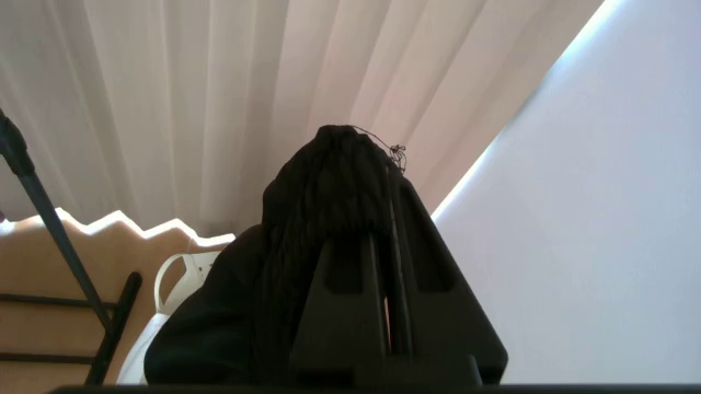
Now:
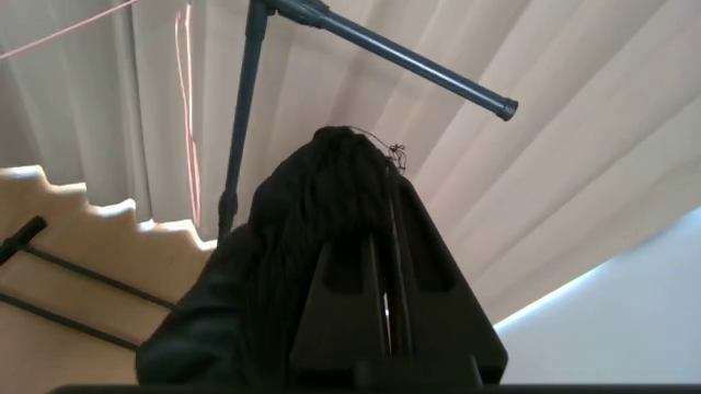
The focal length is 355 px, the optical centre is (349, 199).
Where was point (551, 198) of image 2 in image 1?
[424, 79]
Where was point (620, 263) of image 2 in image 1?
[506, 135]
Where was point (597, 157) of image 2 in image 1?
[453, 18]
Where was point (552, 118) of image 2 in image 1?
out of view
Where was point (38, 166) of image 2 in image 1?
out of view
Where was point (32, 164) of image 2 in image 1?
out of view
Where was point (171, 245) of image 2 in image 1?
[44, 239]
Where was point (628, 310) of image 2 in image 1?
[517, 177]
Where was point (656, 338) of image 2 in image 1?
[542, 193]
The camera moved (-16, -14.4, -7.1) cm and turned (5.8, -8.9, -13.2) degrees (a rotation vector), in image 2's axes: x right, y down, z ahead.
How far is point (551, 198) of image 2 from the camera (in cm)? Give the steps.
Match in image 1: (424, 79)
Lens distortion: small
With the camera's turn undone = (424, 79) rotated by (-5.8, 8.9, 13.2) degrees = (503, 139)
Disparity in y = 139 - 198 = -59 px
Pixels from centre = 139 - 199 = -60 px
Depth = (focal length * move down - pixels from centre * move ahead) / disparity = (355 * (-14.4) - (-60) * (-7.1)) / (-59) = (-5112 - 426) / (-59) = -5538 / (-59) = 93.9 cm
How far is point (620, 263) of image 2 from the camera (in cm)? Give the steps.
Match in image 1: (506, 135)
Lens distortion: small
With the camera's turn undone = (506, 135) rotated by (-5.8, 8.9, 13.2) degrees = (583, 214)
Disparity in y = 214 - 263 = -49 px
Pixels from centre = 214 - 199 = 15 px
Depth = (focal length * move down - pixels from centre * move ahead) / disparity = (355 * (-14.4) - 15 * (-7.1)) / (-49) = (-5112 - (-106.5)) / (-49) = -5005.5 / (-49) = 102.2 cm
